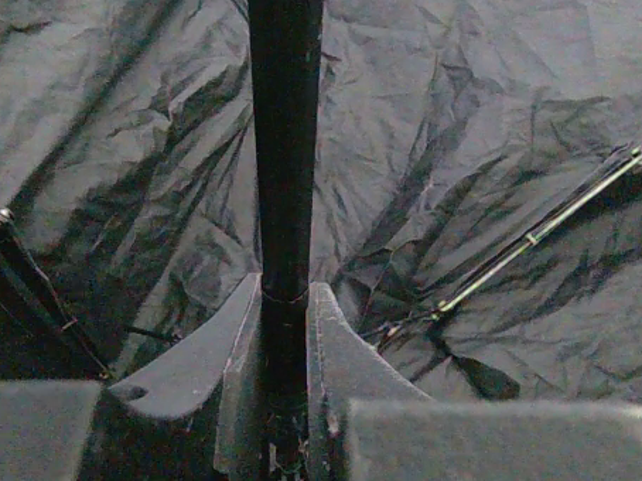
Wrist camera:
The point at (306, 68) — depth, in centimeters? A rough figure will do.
8cm
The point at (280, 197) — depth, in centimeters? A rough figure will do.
10cm
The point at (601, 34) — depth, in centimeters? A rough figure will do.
40cm
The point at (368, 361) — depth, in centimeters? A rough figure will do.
9cm
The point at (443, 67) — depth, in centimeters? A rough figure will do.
41cm
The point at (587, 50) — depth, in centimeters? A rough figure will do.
40cm
